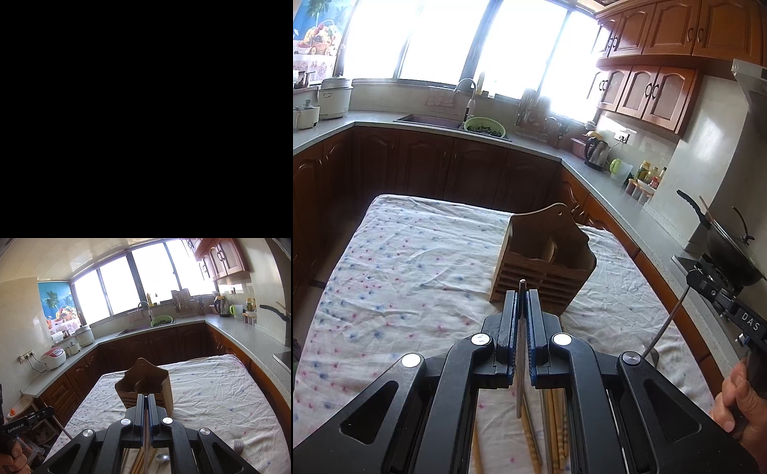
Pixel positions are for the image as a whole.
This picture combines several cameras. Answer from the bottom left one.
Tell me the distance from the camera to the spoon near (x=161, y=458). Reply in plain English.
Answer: I'd say 0.22 m.
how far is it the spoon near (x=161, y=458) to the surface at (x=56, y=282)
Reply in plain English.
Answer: Around 2.78 m.
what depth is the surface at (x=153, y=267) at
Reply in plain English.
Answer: 1.71 m from the camera.
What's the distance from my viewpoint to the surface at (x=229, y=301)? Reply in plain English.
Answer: Estimated at 1.35 m.
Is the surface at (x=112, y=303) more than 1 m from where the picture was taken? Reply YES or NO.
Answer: YES
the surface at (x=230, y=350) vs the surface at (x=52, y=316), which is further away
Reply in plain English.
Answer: Probably the surface at (x=52, y=316).
